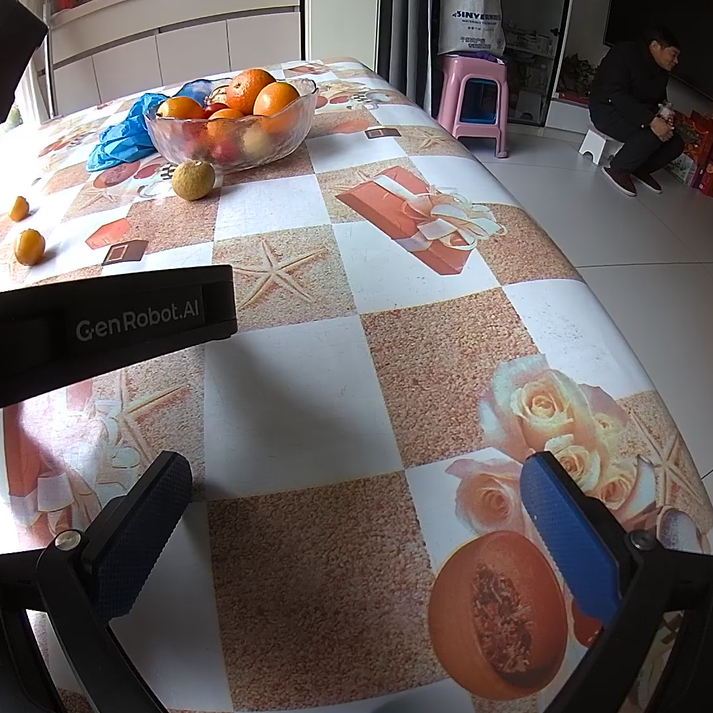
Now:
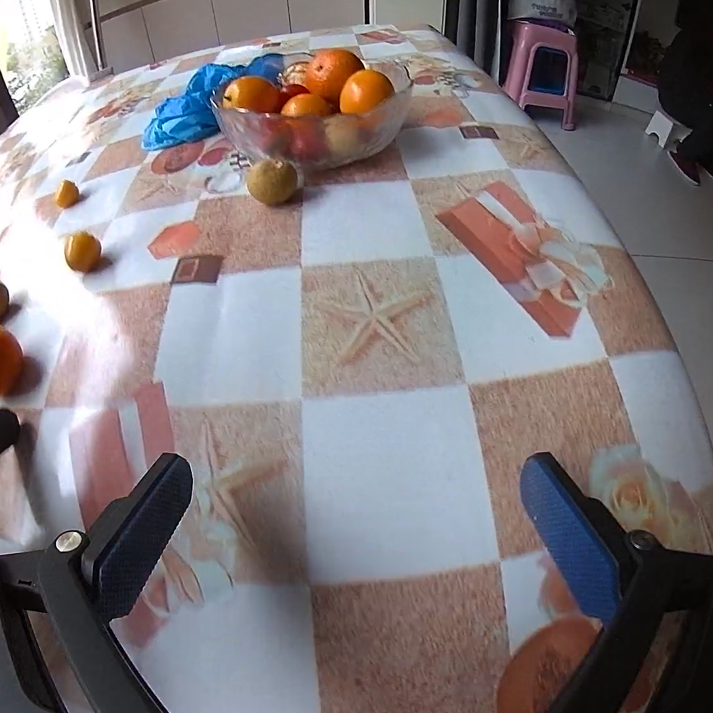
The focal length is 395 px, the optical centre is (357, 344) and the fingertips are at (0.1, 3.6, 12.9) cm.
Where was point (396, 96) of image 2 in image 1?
[300, 99]
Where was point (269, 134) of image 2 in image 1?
[191, 139]
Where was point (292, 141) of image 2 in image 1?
[212, 147]
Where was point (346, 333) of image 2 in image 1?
[248, 286]
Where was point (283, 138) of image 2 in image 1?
[204, 144]
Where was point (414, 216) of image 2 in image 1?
[316, 198]
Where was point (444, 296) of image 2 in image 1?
[338, 252]
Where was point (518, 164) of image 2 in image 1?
[417, 152]
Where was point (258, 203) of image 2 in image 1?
[182, 200]
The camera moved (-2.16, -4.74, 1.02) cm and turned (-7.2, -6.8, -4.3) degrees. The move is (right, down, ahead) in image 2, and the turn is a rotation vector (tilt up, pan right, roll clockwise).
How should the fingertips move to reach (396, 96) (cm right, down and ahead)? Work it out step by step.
Same point in image 1: (300, 99)
Lens distortion: too large to triangulate
Depth ≈ 18.9 cm
Right of the camera ≈ 2.2 cm
Down from the camera ≈ -13.9 cm
Offset = (right, down, depth) - fingertips = (2.2, -13.9, 18.9) - (0.1, 3.6, 12.9) = (2.1, -17.5, 6.0) cm
Between the fingers? no
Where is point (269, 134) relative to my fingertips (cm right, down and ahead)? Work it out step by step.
Same point in image 1: (191, 139)
Lens distortion: too large to triangulate
Depth ≈ 18.6 cm
Right of the camera ≈ -4.8 cm
Down from the camera ≈ -11.3 cm
Offset = (right, down, depth) - fingertips = (-4.8, -11.3, 18.6) - (0.1, 3.6, 12.9) = (-4.9, -14.9, 5.7) cm
Between the fingers? no
